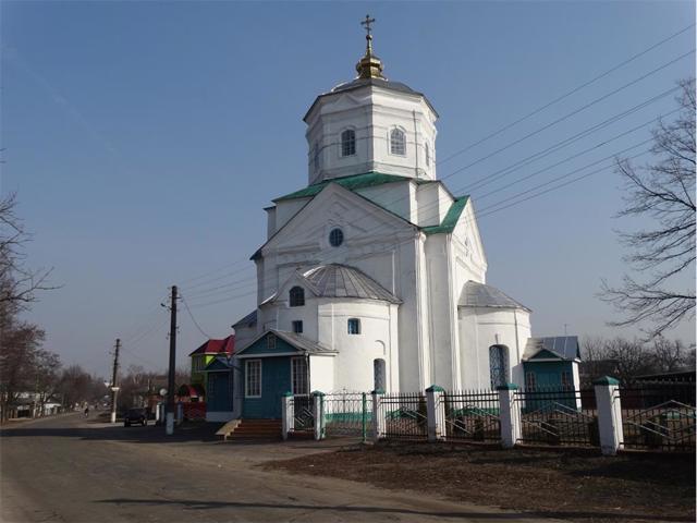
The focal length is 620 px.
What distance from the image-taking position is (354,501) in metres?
9.99

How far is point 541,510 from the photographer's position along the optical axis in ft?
30.4

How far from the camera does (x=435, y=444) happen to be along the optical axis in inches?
634

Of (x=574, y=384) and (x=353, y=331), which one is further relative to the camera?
(x=574, y=384)

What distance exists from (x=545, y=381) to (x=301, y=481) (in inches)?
767

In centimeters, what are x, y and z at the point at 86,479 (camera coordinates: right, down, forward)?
(-535, 446, 1273)

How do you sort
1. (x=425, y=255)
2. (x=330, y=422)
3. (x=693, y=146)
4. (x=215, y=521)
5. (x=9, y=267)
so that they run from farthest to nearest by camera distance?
1. (x=425, y=255)
2. (x=330, y=422)
3. (x=693, y=146)
4. (x=9, y=267)
5. (x=215, y=521)

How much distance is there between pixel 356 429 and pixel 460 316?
29.4 feet

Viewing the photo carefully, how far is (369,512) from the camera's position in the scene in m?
9.01

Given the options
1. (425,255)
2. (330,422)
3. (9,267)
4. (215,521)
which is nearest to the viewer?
(215,521)

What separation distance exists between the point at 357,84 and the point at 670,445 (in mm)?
23651

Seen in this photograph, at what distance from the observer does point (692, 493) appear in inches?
384

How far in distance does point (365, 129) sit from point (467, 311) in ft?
33.4

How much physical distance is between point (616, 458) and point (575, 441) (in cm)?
175

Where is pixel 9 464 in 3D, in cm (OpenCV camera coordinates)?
(-878, 526, 1614)

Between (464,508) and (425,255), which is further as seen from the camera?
(425,255)

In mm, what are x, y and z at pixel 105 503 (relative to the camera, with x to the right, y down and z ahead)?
(-3841, 3824, 9844)

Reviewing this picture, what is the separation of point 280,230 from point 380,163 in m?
5.85

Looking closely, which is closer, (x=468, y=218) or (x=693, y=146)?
(x=693, y=146)

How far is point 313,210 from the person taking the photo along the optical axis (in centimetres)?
2903

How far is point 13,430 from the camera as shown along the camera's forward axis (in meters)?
34.9

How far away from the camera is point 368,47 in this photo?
33.4 m

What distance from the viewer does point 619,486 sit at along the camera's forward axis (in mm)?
10539
